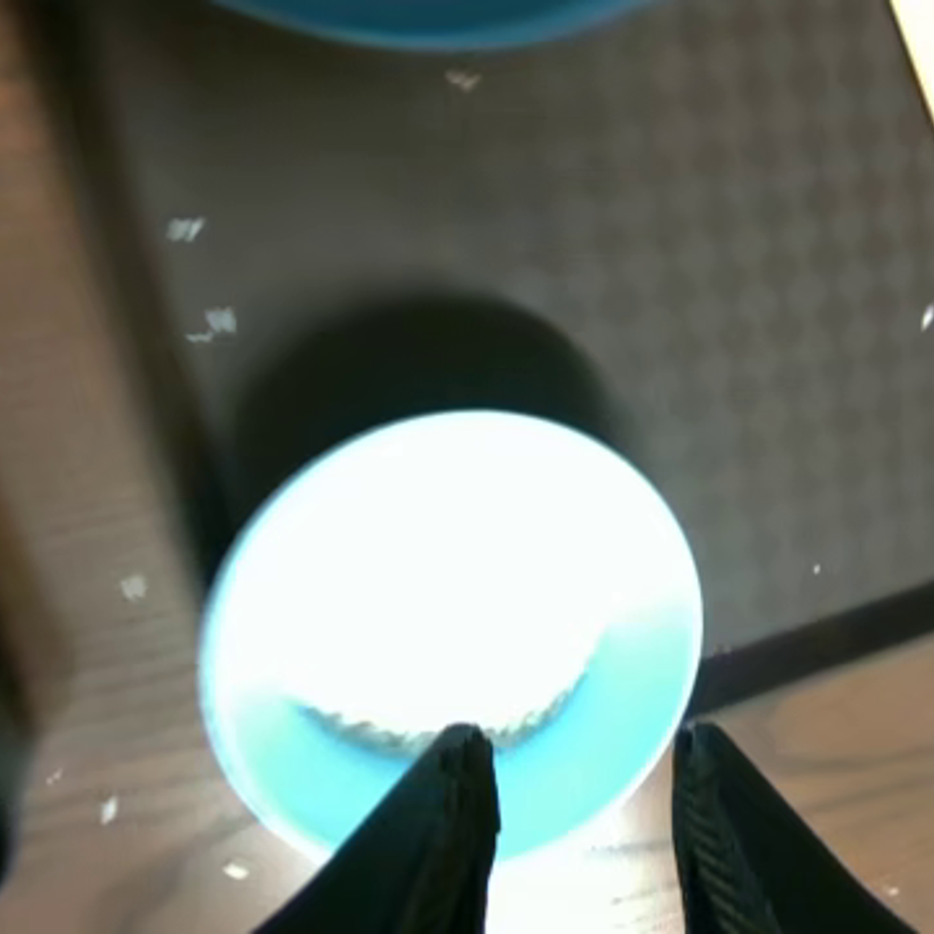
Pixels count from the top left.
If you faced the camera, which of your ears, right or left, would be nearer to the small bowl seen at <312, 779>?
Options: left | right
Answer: right
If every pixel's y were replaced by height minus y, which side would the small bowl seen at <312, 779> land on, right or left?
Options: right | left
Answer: left
